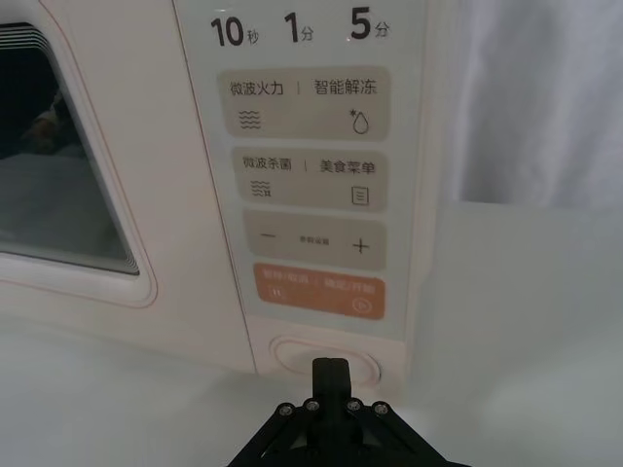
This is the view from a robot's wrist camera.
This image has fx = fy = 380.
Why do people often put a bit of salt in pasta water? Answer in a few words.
To season the pasta.
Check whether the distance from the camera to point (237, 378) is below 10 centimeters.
No.
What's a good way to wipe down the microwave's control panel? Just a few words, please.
Gently, with a soft damp cloth.
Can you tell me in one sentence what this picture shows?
It shows a close-up of a pale microwave with a Chinese-labelled control panel and part of its dark door window, with a black gripper at the bottom and a whitish curtain-like fabric behind.
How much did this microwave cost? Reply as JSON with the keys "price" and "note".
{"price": null, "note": "The photo doesn't show what the microwave cost, so I can't tell."}
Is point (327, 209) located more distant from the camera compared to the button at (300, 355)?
No.
